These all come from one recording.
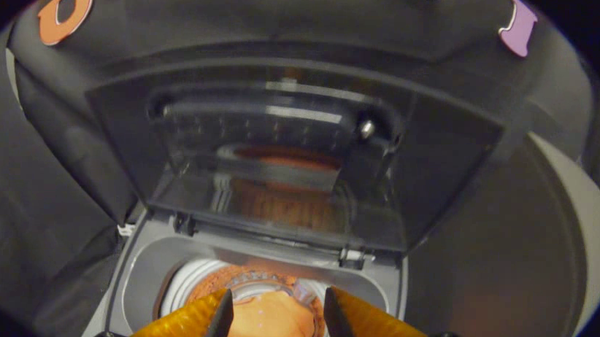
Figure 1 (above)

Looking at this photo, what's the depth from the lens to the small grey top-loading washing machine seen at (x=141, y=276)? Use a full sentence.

Seen from the camera, the small grey top-loading washing machine seen at (x=141, y=276) lies at a depth of 23.5 centimetres.

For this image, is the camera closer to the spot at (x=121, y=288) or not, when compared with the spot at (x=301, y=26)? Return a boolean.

true

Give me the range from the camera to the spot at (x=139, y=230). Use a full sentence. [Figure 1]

In camera coordinates, the spot at (x=139, y=230) has a depth of 26.1 centimetres.

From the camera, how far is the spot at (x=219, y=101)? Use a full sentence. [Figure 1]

The distance from the camera to the spot at (x=219, y=101) is 16.1 centimetres.

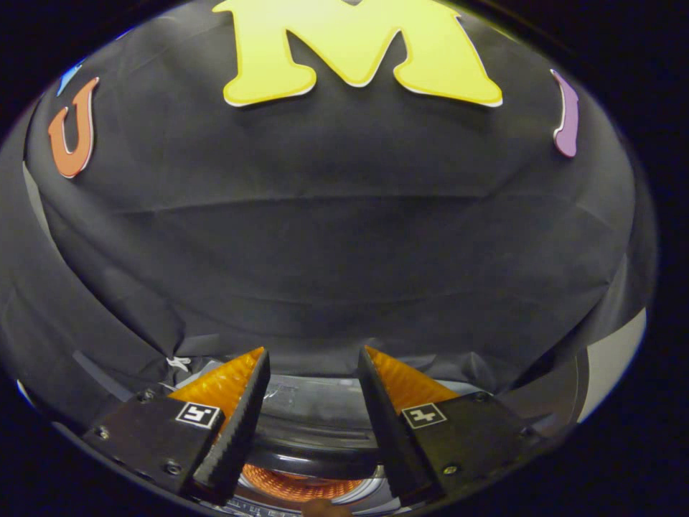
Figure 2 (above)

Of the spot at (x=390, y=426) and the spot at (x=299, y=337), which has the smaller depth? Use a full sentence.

Of the spot at (x=390, y=426) and the spot at (x=299, y=337), the one in front from the camera's view is the spot at (x=390, y=426).

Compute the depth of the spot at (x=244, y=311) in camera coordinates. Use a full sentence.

From the viewpoint of this photo, the spot at (x=244, y=311) is 56.9 centimetres away.

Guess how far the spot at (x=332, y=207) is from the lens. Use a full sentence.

The spot at (x=332, y=207) is at a depth of 32.4 centimetres.

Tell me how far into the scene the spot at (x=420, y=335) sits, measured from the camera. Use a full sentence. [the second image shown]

The distance from the camera to the spot at (x=420, y=335) is 60.6 centimetres.

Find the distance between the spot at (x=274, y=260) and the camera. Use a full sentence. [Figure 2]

The scene depth at the spot at (x=274, y=260) is 41.0 centimetres.

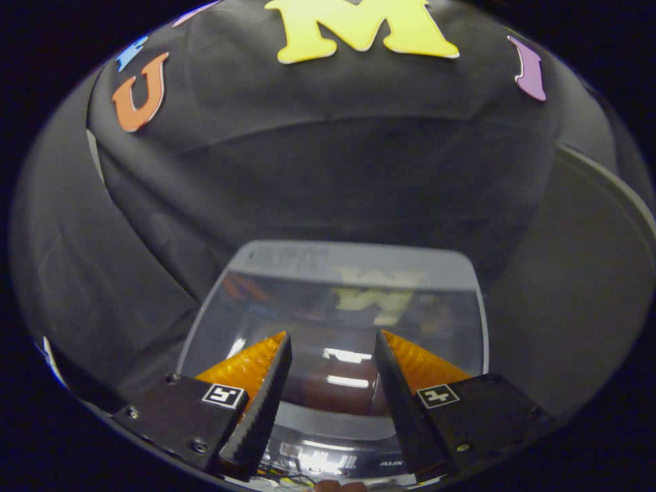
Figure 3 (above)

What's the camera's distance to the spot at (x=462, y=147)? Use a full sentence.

Relative to the camera, the spot at (x=462, y=147) sits at a depth of 34.5 centimetres.

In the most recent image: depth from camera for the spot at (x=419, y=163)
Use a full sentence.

The distance between the lens and the spot at (x=419, y=163) is 40.1 centimetres.

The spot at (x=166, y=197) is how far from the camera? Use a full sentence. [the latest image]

The distance between the lens and the spot at (x=166, y=197) is 57.9 centimetres.

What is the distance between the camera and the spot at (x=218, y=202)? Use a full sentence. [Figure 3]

The spot at (x=218, y=202) lies at roughly 57.7 centimetres from the camera.

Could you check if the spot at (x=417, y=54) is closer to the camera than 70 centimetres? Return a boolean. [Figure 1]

true

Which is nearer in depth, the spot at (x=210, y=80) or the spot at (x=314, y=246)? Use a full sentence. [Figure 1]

Of the spot at (x=210, y=80) and the spot at (x=314, y=246), nearest the camera position is the spot at (x=210, y=80).

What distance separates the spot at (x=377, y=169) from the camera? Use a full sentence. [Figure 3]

Relative to the camera, the spot at (x=377, y=169) sits at a depth of 43.2 centimetres.

